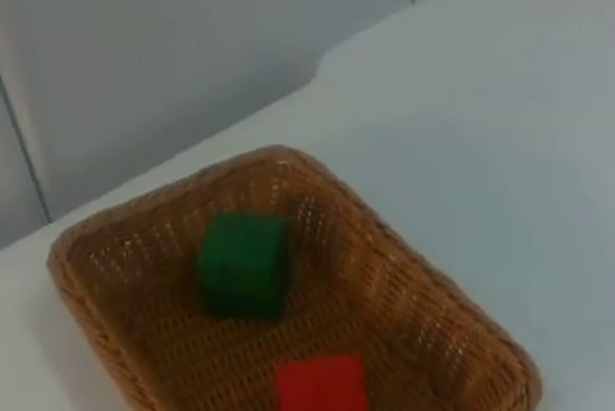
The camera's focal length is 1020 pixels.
Which one would leave less free room on a small plate if set down on it, the basket at 453,388 or the red cube at 322,406?
Answer:
the basket
Holding which one near the lens would let the robot see less of the scene, the green cube at 243,259 or the basket at 453,388?
Answer:
the basket
Which direction, right or left, would you tug the basket at 453,388 to get it nearer the middle of the image?
Answer:
left
